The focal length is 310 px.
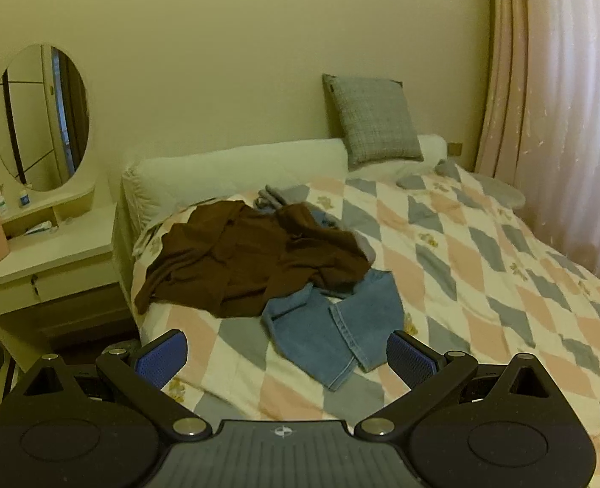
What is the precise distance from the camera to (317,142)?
1279 mm

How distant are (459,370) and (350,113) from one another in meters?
1.353

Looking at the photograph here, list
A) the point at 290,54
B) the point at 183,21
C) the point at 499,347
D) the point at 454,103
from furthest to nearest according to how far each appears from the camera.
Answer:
the point at 454,103 → the point at 290,54 → the point at 183,21 → the point at 499,347

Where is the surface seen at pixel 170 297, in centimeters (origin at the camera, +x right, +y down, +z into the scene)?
(-30.7, 12.5, 69.7)

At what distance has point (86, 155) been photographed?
976mm

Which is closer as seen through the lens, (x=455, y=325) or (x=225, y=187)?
(x=455, y=325)

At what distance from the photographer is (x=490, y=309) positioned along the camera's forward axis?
784mm

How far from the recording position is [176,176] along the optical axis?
40.90 inches

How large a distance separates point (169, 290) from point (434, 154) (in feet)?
4.673

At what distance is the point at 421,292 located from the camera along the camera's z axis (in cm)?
79.9

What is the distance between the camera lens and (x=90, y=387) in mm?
69

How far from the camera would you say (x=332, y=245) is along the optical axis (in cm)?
73.8

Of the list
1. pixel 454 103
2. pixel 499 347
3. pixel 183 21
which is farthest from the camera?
pixel 454 103

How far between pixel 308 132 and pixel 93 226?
0.983 m

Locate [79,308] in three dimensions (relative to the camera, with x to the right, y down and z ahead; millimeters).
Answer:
(-1006, 286, 1163)

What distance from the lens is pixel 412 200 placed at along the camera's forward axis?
1.160m

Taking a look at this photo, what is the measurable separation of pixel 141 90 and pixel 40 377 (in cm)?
122.0

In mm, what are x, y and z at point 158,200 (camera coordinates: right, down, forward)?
(-495, -159, 1022)

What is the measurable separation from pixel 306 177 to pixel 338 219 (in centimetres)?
29.4

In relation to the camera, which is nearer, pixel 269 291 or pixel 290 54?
pixel 269 291

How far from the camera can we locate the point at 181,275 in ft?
2.310

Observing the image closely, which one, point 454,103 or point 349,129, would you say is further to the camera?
point 454,103

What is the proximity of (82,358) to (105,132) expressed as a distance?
108.8 centimetres
